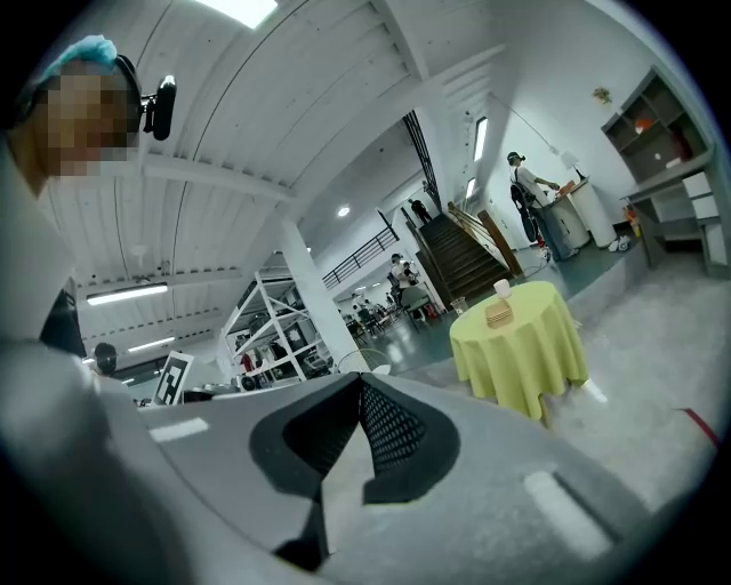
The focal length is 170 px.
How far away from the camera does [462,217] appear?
4.112 m

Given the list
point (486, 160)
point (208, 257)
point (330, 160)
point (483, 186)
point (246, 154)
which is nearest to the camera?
point (246, 154)

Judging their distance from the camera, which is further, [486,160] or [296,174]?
[486,160]

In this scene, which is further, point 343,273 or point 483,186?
point 343,273

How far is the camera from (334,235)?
8342 mm

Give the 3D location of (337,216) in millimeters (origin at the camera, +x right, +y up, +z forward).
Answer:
(-1210, 3376, 7749)

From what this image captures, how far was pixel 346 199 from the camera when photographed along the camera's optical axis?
22.766 ft

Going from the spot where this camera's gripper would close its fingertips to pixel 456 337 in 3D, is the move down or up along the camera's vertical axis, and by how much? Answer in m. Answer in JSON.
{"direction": "down", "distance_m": 0.195}

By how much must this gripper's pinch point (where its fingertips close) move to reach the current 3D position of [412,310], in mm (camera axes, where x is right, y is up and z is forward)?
(885, -341, 2853)

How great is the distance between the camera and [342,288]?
25.544 feet

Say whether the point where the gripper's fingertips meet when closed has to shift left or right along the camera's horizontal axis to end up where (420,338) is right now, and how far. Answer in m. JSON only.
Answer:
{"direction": "right", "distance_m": 0.884}

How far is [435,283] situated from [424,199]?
612.6 cm

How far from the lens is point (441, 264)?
13.608 feet

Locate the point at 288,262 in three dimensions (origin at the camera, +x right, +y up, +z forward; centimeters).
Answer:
(-94.2, 32.4, 206.1)

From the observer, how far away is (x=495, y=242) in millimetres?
2482

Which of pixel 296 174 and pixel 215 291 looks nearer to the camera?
pixel 296 174

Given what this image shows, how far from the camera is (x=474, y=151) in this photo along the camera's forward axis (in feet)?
7.254

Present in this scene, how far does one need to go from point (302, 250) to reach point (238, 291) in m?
2.500

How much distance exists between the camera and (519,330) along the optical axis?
49.7 centimetres

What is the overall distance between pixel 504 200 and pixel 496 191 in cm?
31.5

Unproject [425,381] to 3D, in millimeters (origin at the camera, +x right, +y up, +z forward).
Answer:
(615, -921, 1526)

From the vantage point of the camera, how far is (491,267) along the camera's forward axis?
113.49 inches

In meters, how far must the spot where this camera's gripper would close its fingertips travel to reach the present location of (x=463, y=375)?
0.968

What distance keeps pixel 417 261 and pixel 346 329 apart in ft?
6.484

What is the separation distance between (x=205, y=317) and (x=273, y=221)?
3.454m

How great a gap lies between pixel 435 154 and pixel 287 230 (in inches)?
110.29

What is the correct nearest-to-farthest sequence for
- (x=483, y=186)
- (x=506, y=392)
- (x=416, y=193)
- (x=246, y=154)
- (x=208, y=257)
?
(x=506, y=392), (x=246, y=154), (x=208, y=257), (x=483, y=186), (x=416, y=193)
